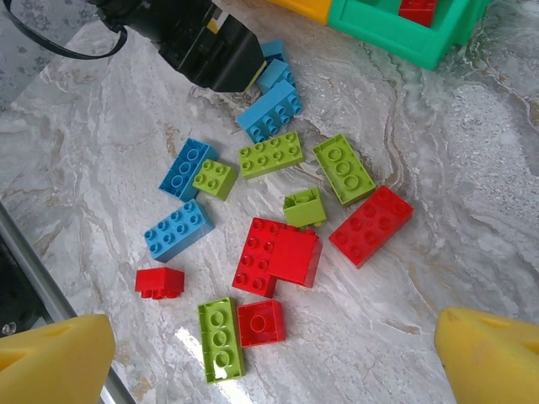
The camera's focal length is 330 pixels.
Judging from the image, one of the legos is about 6.4 cm long.
To grasp one of the legos, the gripper must open about 3.3 cm.
